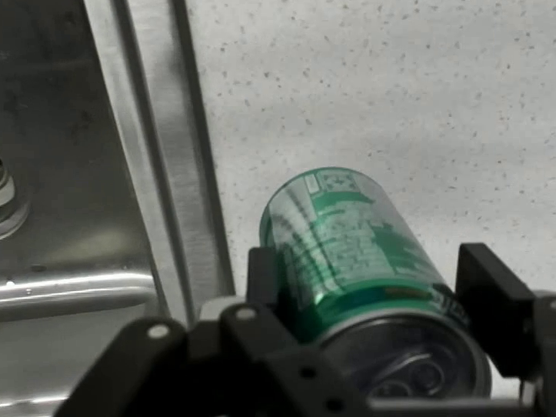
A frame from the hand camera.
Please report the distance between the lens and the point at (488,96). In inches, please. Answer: 12.9 inches
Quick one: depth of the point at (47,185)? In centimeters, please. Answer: 47.9 centimeters
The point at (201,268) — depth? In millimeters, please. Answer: 371 millimeters
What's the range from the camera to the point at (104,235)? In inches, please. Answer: 19.6 inches
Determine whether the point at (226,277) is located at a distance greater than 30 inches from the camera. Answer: no
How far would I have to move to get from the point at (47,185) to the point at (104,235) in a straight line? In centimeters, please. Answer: 6.4 centimeters
